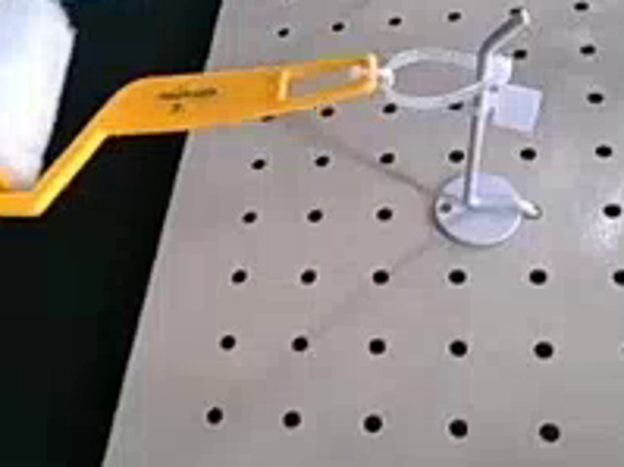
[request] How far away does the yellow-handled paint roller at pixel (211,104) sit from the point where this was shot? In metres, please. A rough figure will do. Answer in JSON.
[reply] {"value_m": 0.22}
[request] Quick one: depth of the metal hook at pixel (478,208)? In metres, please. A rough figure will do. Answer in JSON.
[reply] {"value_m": 0.27}
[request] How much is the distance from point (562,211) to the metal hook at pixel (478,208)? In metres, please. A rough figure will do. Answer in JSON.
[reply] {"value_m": 0.03}
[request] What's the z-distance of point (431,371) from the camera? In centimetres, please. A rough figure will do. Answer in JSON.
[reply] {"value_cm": 24}
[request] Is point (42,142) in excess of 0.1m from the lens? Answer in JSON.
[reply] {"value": true}
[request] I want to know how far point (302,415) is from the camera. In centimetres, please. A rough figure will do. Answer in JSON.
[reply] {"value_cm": 24}
